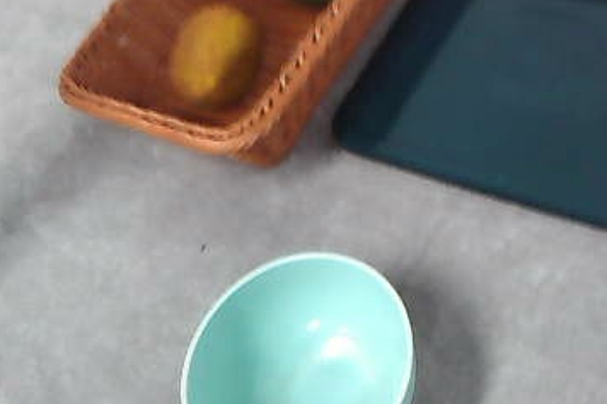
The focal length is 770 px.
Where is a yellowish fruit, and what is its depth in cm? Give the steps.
Position in the image: (212, 55)
Opposite edges: (199, 115), (227, 6)
Size in the image = √((227 - 199)² + (115 - 6)²) = 113 px
Real size ≈ 7.6 cm
Depth = focal length × real size / size in the image = 770 × 7.6 / 113 = 51.8 cm
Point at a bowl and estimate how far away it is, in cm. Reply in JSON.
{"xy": [297, 367], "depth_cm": 42.3}
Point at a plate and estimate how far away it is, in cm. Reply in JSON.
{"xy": [601, 104], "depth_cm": 44.4}
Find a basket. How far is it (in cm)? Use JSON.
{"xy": [144, 51], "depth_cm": 57.6}
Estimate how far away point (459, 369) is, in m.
0.40
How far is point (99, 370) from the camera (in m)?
0.48
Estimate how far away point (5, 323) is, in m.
0.53
